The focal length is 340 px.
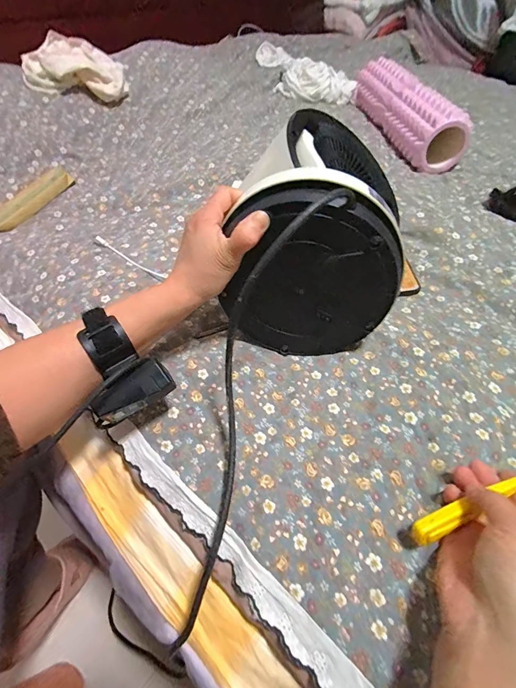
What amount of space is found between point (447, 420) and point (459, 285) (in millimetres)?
240

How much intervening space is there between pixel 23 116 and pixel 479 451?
959 millimetres

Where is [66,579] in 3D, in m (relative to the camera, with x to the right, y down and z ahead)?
(-0.359, 0.442, 0.644)

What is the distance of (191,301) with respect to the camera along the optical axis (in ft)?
1.085

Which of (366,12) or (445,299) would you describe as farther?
(366,12)

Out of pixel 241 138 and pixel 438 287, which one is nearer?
pixel 438 287

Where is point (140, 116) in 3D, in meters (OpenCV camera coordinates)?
(-0.270, -0.525, 0.793)

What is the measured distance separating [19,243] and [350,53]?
4.782 feet

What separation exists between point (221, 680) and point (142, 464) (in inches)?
7.47

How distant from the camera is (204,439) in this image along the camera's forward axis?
0.341 meters

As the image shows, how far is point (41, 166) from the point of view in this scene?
68.3 cm

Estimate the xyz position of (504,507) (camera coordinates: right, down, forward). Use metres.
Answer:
(0.167, 0.111, 0.233)

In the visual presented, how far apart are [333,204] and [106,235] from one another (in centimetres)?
38.8

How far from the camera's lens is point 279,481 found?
30.7 cm

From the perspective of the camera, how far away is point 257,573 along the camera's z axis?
279mm

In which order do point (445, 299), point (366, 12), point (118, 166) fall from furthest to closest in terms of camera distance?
1. point (366, 12)
2. point (118, 166)
3. point (445, 299)

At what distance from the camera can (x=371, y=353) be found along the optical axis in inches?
15.70

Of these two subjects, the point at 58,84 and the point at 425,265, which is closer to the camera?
the point at 425,265

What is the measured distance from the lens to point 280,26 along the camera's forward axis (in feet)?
5.306

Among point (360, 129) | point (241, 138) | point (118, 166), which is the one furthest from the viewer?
point (360, 129)

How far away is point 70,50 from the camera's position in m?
0.710

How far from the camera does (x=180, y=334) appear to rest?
421mm

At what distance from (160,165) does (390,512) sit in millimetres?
750
